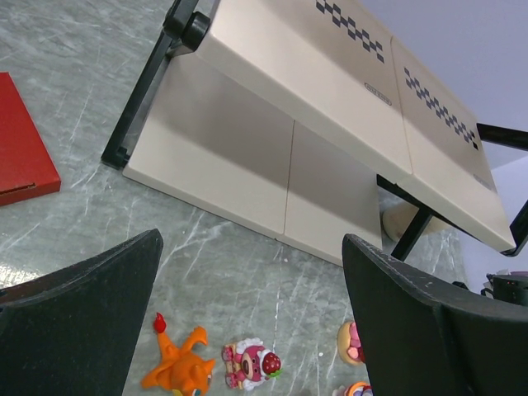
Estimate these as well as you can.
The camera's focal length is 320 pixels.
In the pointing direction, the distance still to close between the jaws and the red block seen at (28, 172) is 13 cm.
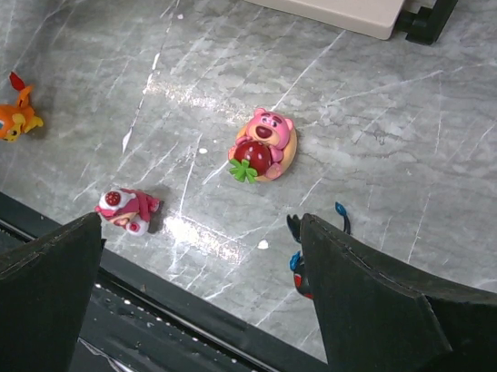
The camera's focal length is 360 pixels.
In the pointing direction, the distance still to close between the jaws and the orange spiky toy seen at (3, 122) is 20 cm.
